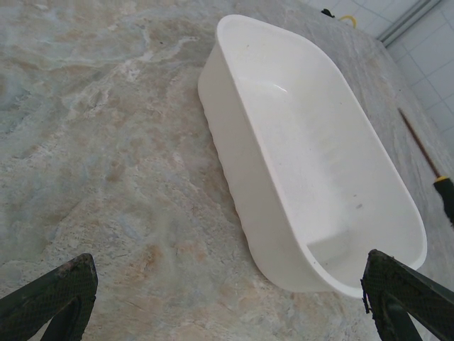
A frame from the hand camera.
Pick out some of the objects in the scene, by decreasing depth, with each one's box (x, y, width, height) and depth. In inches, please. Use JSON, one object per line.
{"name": "screwdriver", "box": [398, 108, 56, 116], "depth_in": 12.1}
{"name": "small black object", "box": [433, 178, 21, 47], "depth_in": 12.0}
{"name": "white plastic tray", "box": [199, 15, 227, 283], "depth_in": 11.5}

